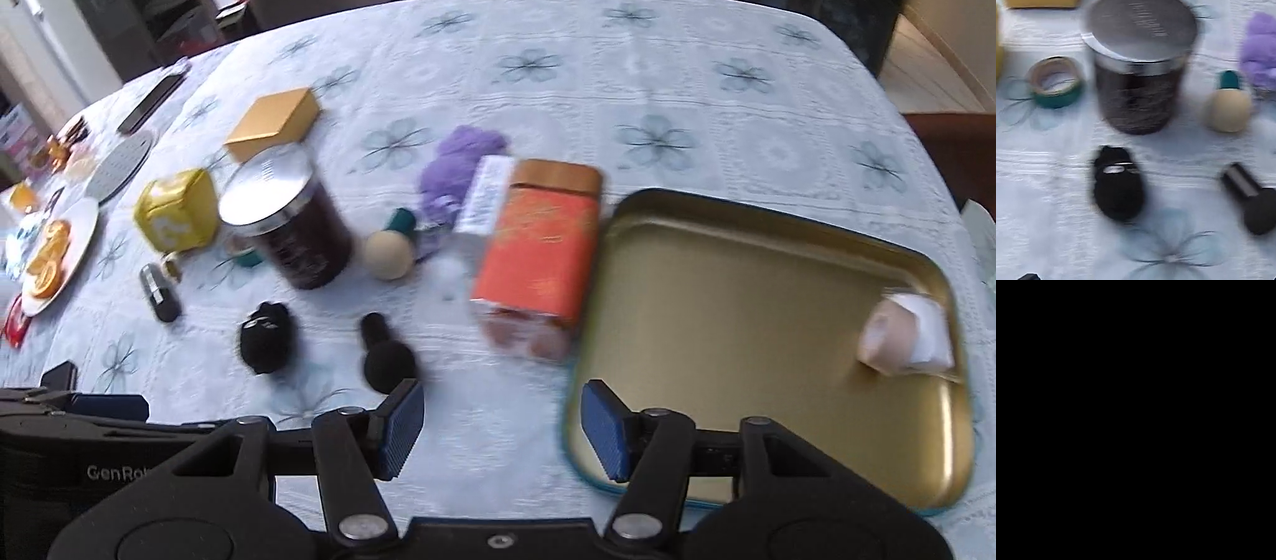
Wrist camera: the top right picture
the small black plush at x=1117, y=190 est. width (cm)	4
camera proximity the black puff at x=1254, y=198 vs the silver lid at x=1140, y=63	silver lid
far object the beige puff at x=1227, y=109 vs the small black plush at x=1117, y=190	beige puff
